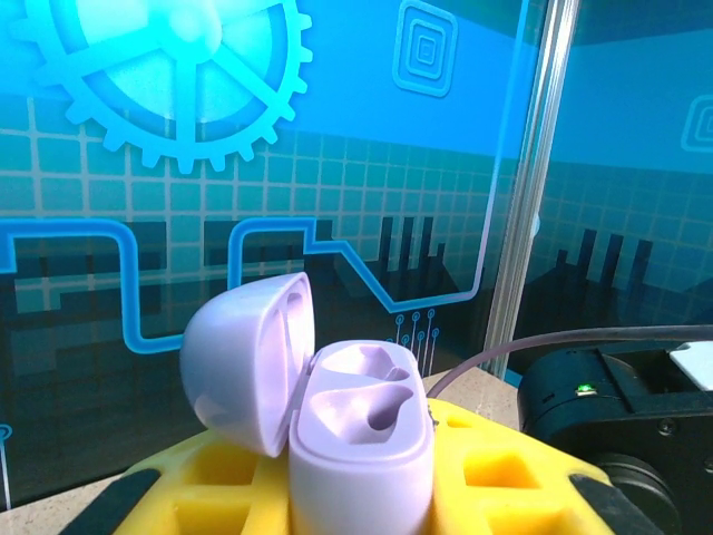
Does point (19, 329) sit beyond the 1 m mark from the camera? Format: JSON
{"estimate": false}
is point (121, 411) behind point (402, 95) depth-wise
Format: JSON
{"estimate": false}
From the camera's viewpoint, is point (441, 246) closer in than point (82, 173)? Format: JSON
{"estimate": false}
please estimate depth for point (441, 62)
Use metres. Format: JSON
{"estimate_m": 0.635}
In this picture, how far from the camera is point (36, 266) in metres? Format: JSON
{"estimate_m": 0.405}
Now find how far point (402, 95) is from point (19, 329). Use metres. Format: JSON
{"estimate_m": 0.530}
